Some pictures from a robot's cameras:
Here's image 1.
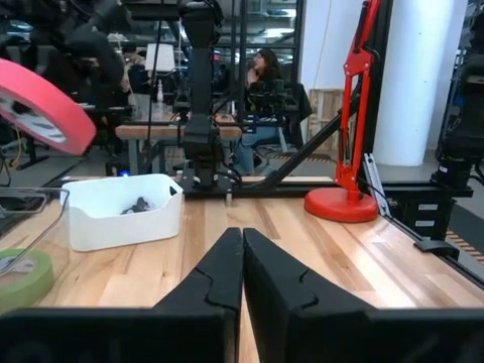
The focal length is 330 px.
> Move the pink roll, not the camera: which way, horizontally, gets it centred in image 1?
Right
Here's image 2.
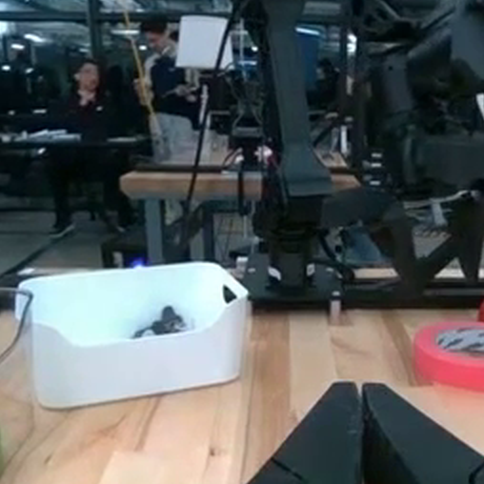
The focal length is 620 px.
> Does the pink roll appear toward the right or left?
Right
